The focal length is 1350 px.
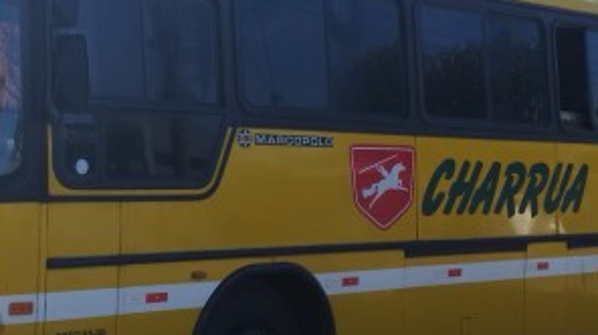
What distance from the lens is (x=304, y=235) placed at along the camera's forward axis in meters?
9.08

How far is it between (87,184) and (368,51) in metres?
2.89

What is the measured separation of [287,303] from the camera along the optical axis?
917cm

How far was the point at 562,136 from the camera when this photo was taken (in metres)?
11.7

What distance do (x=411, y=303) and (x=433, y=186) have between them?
0.91 metres

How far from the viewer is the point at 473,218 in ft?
34.9

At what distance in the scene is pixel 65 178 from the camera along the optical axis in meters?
7.51

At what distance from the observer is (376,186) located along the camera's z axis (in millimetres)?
9684

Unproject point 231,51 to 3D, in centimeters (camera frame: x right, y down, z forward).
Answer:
(-43, -75, 864)

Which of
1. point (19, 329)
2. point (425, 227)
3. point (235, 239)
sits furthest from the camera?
point (425, 227)

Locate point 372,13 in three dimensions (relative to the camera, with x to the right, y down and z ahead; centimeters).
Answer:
(54, -114, 990)

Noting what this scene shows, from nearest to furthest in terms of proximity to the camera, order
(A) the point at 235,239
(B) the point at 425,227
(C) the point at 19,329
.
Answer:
1. (C) the point at 19,329
2. (A) the point at 235,239
3. (B) the point at 425,227

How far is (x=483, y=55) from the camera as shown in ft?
35.8

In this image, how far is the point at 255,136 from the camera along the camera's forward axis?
28.7 ft

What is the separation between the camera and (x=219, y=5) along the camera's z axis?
28.2ft

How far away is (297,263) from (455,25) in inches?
107

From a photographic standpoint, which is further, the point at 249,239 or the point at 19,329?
the point at 249,239

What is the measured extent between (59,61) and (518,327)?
5.16 meters

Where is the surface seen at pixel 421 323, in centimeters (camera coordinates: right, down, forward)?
(91, 116, 1005)

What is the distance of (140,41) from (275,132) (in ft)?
4.18

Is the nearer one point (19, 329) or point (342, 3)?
point (19, 329)

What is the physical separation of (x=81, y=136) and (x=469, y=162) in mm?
3894

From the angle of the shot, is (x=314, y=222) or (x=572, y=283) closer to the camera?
(x=314, y=222)
